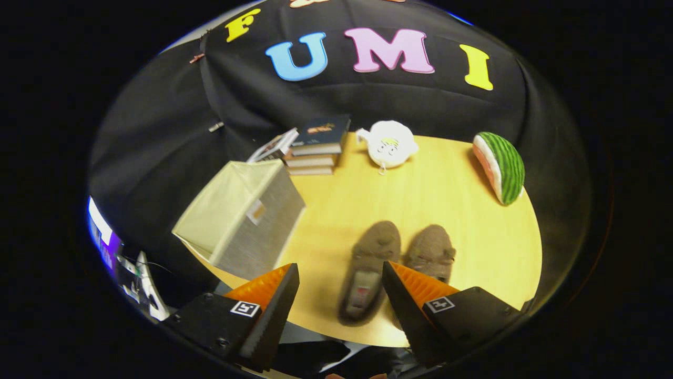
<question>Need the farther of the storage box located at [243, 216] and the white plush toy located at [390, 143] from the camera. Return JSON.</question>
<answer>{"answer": "white plush toy"}</answer>
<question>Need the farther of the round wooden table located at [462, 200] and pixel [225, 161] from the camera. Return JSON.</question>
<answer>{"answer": "pixel [225, 161]"}</answer>
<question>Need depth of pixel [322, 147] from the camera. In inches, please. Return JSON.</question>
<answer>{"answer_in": 18.4}</answer>
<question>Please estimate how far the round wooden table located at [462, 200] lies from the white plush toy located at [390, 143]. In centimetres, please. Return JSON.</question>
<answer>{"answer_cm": 27.0}</answer>
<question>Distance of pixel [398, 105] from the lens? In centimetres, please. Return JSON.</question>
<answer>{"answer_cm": 64.7}</answer>
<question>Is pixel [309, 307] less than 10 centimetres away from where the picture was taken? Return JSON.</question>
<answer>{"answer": false}</answer>
